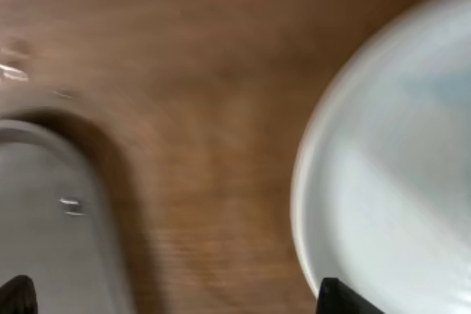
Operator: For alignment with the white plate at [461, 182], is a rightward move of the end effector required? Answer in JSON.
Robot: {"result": true}
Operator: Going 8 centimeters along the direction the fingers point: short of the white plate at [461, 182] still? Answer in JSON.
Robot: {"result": true}
